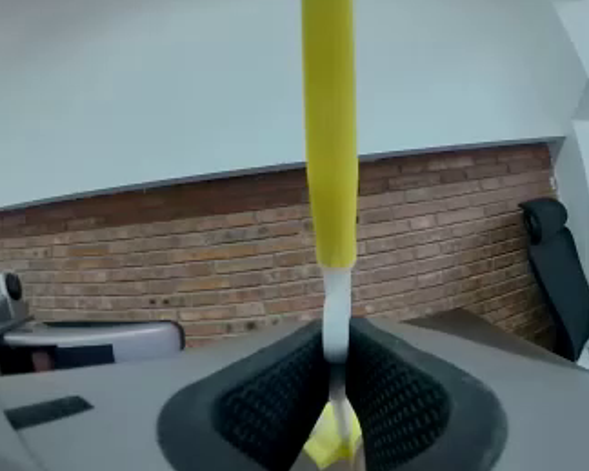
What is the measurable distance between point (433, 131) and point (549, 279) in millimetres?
694

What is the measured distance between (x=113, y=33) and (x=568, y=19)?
2.102 metres

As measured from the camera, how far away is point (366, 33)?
0.875 metres

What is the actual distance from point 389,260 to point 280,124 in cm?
66.3

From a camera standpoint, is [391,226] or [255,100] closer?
[255,100]

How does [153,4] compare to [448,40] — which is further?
[153,4]

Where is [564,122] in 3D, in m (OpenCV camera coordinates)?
(1.218, -0.466, 0.810)

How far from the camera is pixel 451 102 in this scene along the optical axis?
2.833ft

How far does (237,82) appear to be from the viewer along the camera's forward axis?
92.4 centimetres

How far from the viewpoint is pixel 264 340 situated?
98mm

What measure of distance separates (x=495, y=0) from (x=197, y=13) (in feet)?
4.711

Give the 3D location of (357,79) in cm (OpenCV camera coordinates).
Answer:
(22.1, -57.7, 88.9)

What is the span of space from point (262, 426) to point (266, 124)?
3.141 feet

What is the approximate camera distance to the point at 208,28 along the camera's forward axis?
0.925 m

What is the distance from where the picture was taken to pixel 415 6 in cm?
84.9

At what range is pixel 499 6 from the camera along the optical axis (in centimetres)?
80.5

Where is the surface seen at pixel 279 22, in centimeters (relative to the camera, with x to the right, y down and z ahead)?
(-9.2, -83.6, 90.1)

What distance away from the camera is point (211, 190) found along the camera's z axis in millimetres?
1083

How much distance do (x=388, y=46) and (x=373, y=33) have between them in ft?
0.271

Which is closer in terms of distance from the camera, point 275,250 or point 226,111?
point 226,111

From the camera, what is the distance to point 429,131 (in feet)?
2.881
